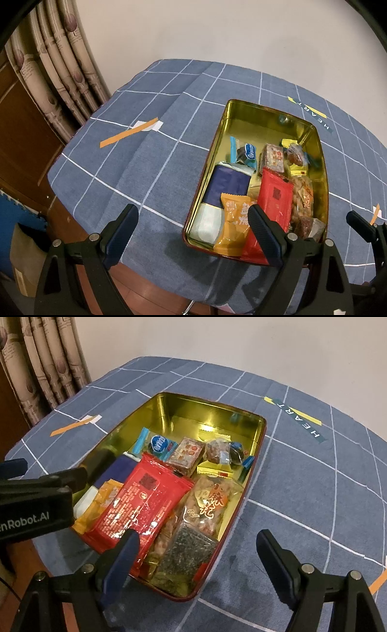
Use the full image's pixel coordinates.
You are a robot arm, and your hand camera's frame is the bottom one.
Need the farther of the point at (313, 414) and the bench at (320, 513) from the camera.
the point at (313, 414)
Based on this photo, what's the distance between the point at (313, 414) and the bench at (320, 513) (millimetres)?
approx. 248 millimetres
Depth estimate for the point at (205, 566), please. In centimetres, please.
approx. 13.1 centimetres
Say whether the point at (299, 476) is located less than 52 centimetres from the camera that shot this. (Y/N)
Y
